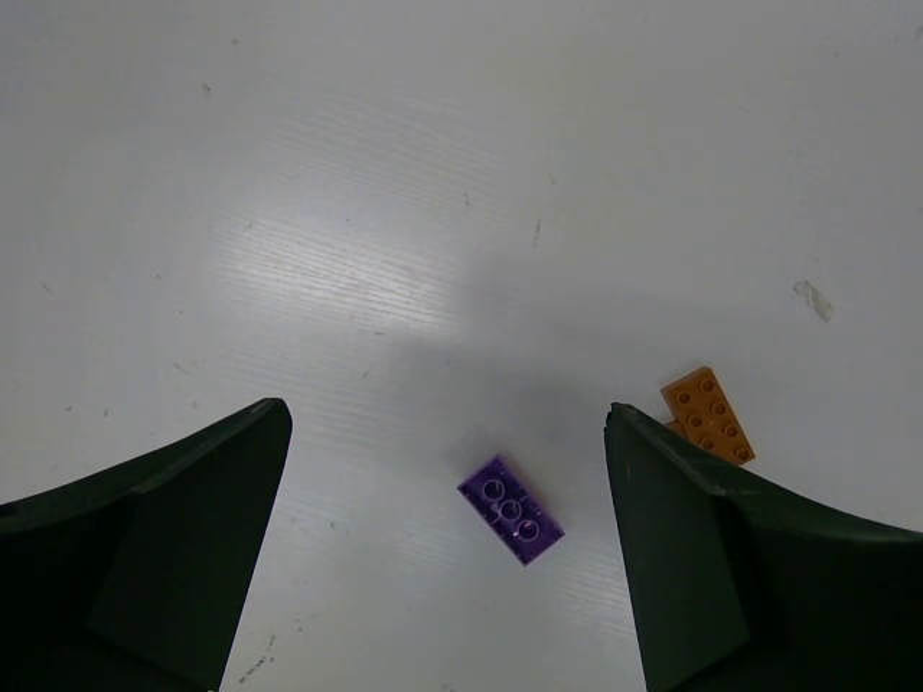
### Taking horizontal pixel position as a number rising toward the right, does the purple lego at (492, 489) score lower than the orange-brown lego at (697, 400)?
yes

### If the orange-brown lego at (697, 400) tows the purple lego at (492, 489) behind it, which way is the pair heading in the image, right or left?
right

